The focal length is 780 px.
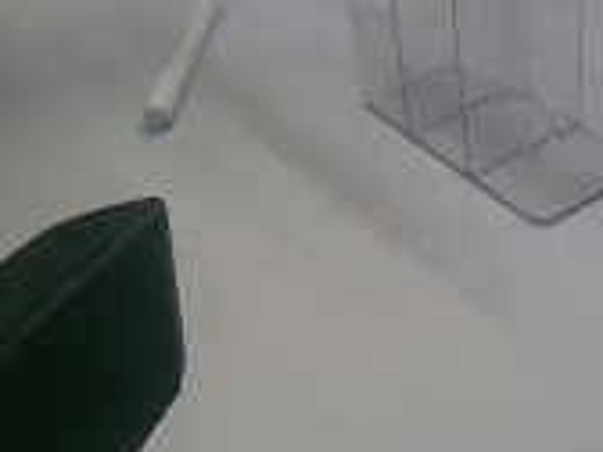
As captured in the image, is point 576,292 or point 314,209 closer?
point 576,292

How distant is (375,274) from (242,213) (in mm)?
66

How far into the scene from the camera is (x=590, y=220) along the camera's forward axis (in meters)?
0.269

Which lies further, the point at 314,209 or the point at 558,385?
the point at 314,209

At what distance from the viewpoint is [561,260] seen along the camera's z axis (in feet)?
0.836

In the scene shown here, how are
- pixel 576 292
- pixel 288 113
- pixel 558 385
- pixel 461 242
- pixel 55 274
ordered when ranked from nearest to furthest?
pixel 55 274, pixel 558 385, pixel 576 292, pixel 461 242, pixel 288 113

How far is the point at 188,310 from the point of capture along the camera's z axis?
0.270m

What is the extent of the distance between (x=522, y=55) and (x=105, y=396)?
0.186m

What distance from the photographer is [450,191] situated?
29.8 centimetres

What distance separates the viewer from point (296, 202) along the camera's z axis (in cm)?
30.9

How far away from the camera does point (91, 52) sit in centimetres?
45.8

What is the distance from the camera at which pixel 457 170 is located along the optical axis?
0.308 metres

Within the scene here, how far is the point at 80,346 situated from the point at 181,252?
0.223m

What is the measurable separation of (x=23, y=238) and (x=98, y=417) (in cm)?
25.6

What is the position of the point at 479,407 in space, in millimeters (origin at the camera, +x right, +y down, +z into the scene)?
(49, 50, 215)

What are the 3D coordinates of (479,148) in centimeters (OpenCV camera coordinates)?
(6.6, -2.8, 28.1)

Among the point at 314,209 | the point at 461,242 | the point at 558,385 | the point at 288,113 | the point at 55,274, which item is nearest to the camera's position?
the point at 55,274

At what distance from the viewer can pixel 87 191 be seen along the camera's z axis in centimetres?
34.1

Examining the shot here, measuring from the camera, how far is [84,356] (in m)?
0.076

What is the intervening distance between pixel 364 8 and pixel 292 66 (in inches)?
3.78

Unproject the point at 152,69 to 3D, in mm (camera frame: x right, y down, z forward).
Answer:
(-75, -82, 429)

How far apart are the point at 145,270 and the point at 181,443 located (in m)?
0.152
